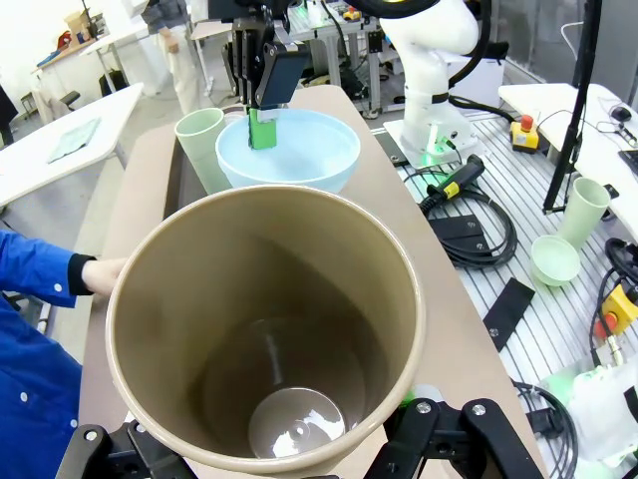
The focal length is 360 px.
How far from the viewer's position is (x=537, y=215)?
0.734 meters

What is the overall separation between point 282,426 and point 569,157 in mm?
658

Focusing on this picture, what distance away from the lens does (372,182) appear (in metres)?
0.654

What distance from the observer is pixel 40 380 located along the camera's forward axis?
0.421 meters

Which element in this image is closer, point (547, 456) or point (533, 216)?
point (547, 456)

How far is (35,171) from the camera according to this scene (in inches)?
38.63

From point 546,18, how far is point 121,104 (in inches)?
135.14

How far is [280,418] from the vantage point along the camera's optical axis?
0.190 meters

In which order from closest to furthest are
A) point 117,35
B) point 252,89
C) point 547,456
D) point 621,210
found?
point 252,89 → point 547,456 → point 621,210 → point 117,35

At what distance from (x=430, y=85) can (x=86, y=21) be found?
3913 millimetres

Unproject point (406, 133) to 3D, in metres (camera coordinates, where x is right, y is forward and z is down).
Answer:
(0.258, 0.926, -0.311)

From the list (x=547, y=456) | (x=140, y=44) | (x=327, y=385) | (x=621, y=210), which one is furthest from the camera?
(x=140, y=44)

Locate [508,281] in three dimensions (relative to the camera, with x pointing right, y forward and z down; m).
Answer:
(0.379, 0.621, 0.065)

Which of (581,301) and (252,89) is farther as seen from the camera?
(581,301)

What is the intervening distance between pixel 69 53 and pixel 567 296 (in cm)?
437.5

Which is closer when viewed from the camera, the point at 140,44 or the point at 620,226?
the point at 620,226

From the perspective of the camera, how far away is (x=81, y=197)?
7.787ft

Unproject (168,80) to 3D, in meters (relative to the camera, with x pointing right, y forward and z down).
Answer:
(-1.518, 3.386, -1.792)

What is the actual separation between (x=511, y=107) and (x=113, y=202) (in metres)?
2.389

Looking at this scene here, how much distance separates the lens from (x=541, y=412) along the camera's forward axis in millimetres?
443

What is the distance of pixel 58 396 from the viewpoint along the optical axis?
17.59 inches

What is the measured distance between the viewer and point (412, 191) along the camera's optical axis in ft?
2.787

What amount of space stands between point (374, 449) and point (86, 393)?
421 mm
